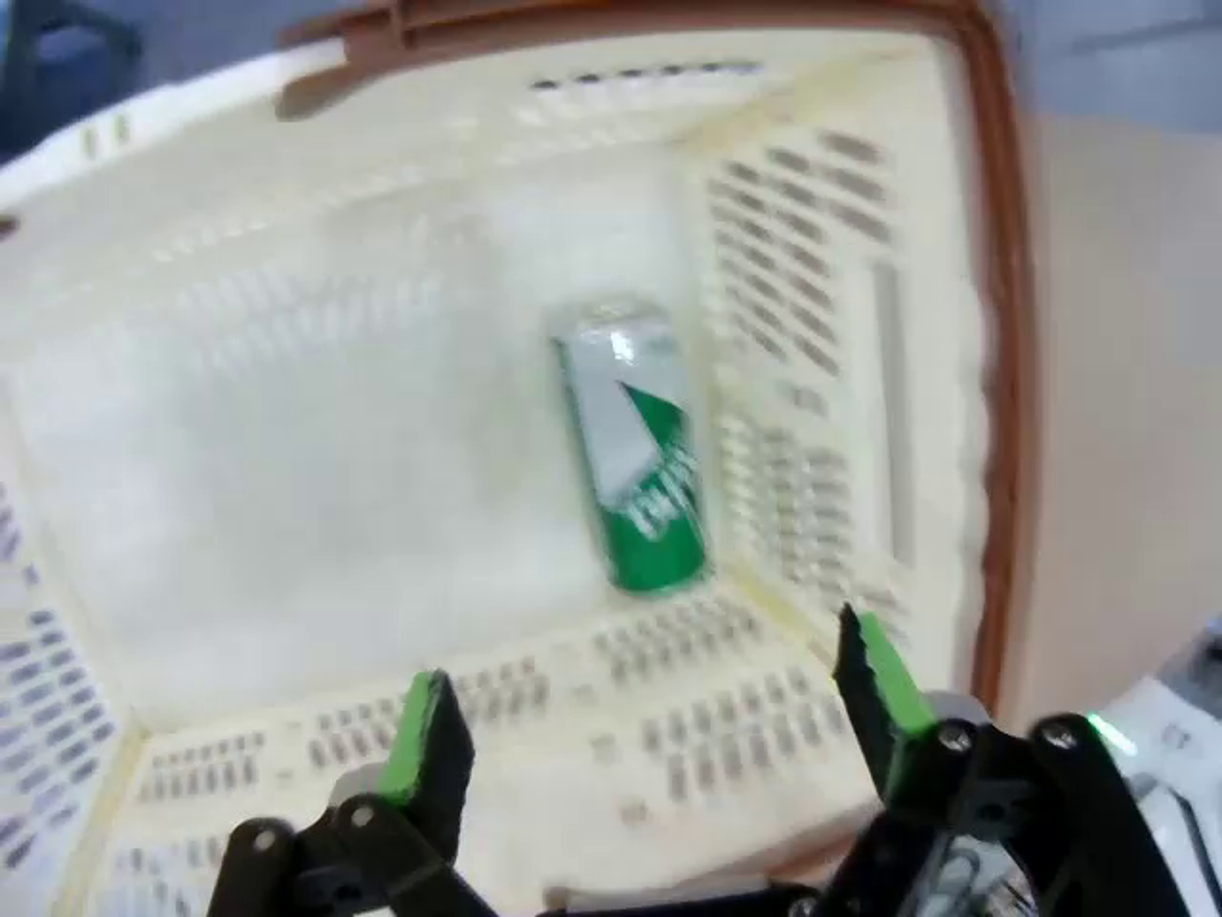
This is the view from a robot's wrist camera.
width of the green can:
5.3 centimeters
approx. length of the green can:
14.4 centimeters
